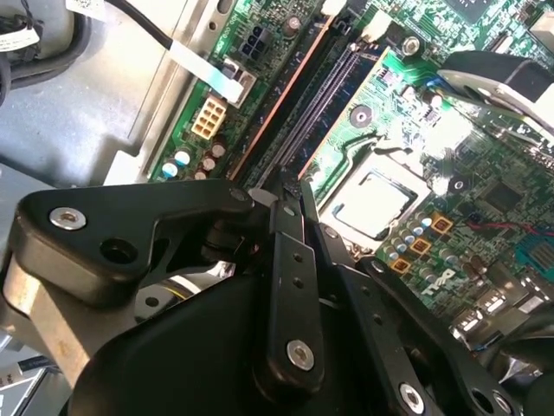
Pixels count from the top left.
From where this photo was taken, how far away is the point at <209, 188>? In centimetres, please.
Approx. 10.8 cm
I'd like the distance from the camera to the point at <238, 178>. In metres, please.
Approx. 0.185 m
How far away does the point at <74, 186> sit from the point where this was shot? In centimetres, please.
Approx. 21.1 cm
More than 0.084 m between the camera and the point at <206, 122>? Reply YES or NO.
YES
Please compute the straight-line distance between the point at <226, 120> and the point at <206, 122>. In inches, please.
Approx. 0.4 in
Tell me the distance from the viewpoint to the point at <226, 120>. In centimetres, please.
Approx. 17.1 cm
